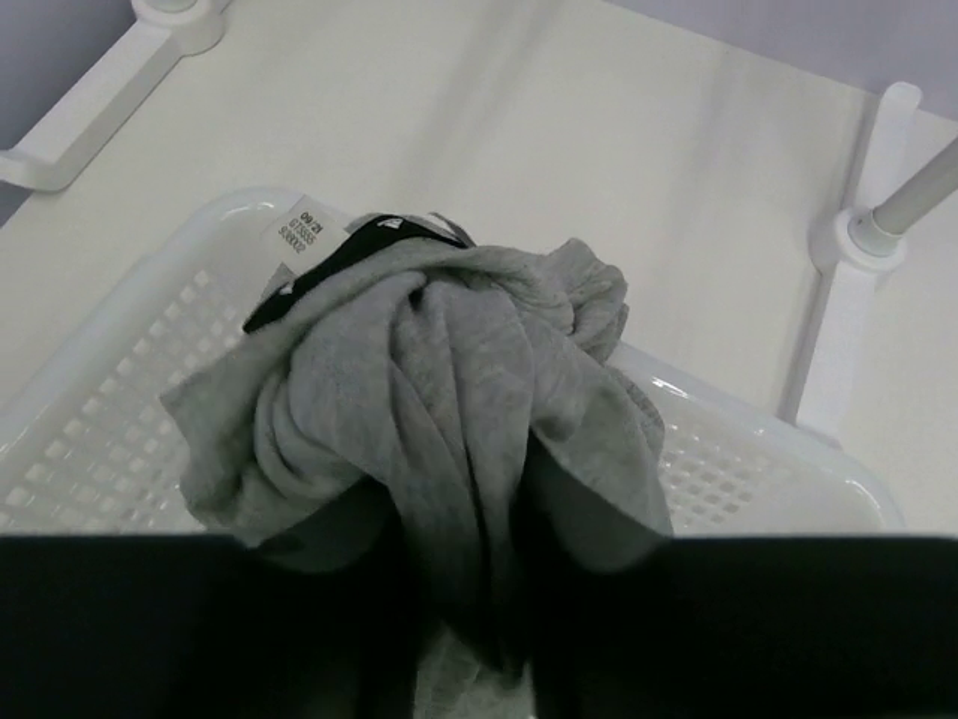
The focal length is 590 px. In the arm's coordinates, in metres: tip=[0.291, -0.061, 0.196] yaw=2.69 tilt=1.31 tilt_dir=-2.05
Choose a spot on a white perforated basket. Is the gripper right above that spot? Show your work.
White perforated basket: at (92, 448)
Spot straight below the gripper: (473, 440)
Offset right in the image ≈ -0.151 m
Offset up in the image ≈ 0.025 m
Image right, in the arm's axes = (cos(yaw), sin(yaw)) = (cos(2.69), sin(2.69)) = (-0.900, 0.436)
Image up, in the arm's axes = (-sin(yaw), cos(yaw)) = (-0.436, -0.900)
Move = offset right × image right + offset up × image up = -0.151 × (-0.900, 0.436) + 0.025 × (-0.436, -0.900) = (0.125, -0.088) m
New position = tip + move = (0.291, -0.061) + (0.125, -0.088) = (0.416, -0.149) m
Distance to move = √(0.125² + (-0.088)²) = 0.153 m
Lined up (within 0.02 m)? 0.153 ≥ 0.02, so no
